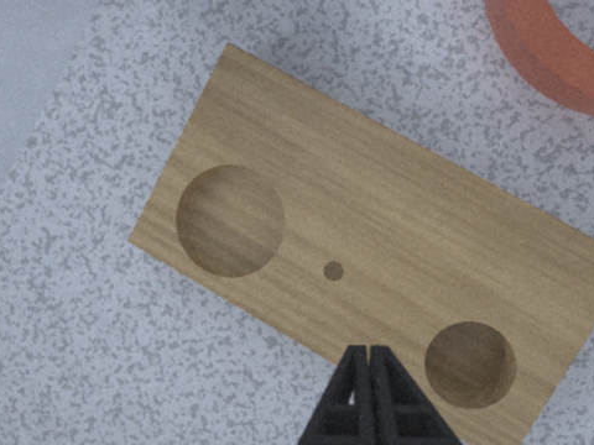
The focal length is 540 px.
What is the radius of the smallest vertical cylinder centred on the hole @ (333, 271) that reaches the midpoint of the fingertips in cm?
roughly 2.1 cm
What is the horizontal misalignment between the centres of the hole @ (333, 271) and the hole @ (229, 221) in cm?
roughly 3.8 cm
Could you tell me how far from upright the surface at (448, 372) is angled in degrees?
roughly 90°
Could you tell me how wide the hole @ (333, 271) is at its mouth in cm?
roughly 0.7 cm
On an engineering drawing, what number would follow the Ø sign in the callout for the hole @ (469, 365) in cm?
roughly 2.8 cm
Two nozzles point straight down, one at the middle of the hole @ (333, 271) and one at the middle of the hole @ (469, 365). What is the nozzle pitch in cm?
roughly 5.2 cm
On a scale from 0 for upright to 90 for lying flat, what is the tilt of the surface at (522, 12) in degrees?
roughly 90°
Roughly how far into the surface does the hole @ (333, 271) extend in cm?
roughly 0.3 cm
